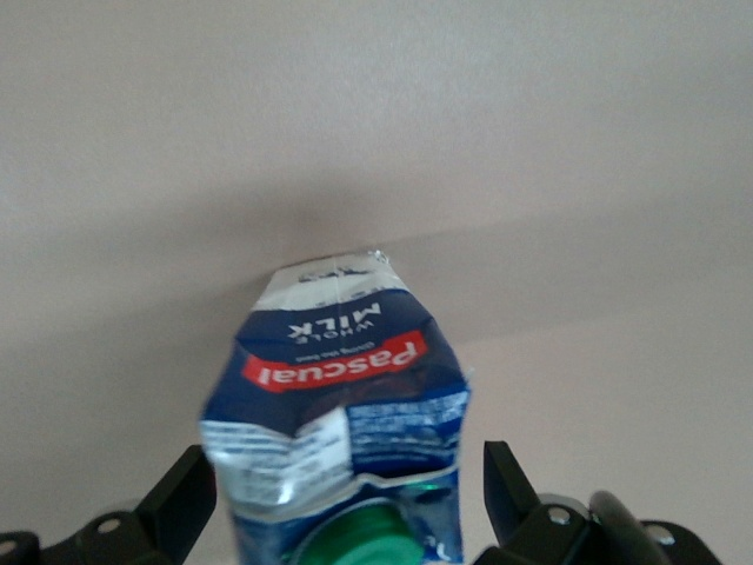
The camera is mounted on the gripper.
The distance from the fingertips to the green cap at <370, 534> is 50 millimeters.
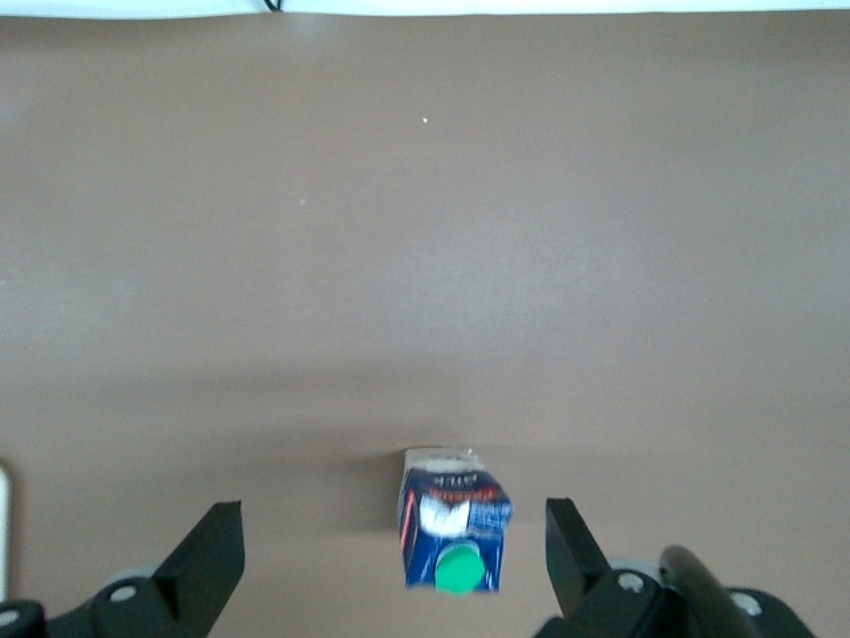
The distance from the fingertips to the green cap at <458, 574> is 220 millimeters.
